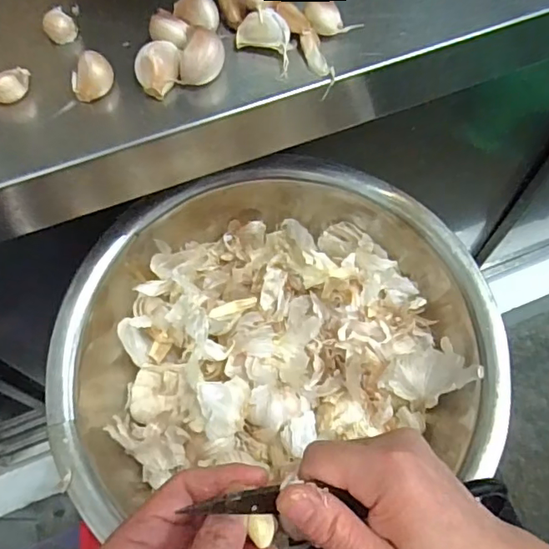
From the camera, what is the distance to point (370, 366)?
413 millimetres

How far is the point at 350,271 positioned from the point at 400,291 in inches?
1.72

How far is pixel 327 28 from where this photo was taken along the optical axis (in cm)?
31.5

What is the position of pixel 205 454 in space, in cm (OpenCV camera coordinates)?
(-5.1, 13.2, 38.8)

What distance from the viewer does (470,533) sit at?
0.760 feet

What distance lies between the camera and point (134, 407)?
1.369ft

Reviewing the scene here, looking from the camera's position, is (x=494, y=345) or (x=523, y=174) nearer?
(x=494, y=345)

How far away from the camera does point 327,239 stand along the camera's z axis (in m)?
0.46

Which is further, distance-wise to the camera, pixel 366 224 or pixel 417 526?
pixel 366 224

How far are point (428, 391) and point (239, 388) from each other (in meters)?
0.15

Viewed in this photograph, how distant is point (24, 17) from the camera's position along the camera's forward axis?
34.1cm

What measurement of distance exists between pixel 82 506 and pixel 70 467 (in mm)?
27

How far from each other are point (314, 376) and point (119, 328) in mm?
162

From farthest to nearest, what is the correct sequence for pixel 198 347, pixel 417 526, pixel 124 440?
pixel 198 347
pixel 124 440
pixel 417 526

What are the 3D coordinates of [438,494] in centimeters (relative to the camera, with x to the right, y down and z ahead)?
(7.3, 9.8, 23.6)

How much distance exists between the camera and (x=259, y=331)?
0.42m

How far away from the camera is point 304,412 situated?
40.4 cm

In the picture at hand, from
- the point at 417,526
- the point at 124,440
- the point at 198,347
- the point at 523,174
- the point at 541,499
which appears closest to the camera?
the point at 417,526

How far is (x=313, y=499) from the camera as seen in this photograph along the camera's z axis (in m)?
0.24

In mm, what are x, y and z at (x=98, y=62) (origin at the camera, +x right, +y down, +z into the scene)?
(-100, -121, 299)

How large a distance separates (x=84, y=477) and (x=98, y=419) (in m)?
0.05

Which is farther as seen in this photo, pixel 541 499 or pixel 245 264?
pixel 541 499
